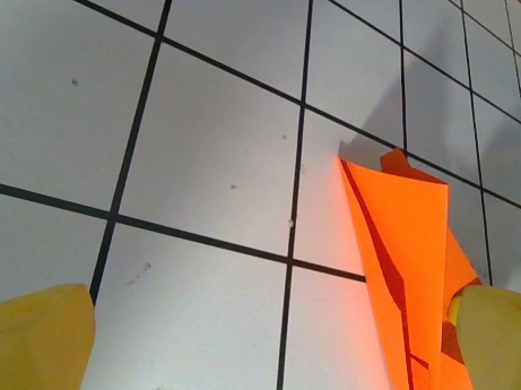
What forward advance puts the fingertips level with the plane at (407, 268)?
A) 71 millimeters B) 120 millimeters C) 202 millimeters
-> B
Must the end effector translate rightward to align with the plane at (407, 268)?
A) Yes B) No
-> A
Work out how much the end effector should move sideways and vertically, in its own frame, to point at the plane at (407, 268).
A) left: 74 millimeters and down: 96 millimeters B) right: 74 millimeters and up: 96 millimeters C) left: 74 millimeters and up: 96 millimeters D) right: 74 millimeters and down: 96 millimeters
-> D
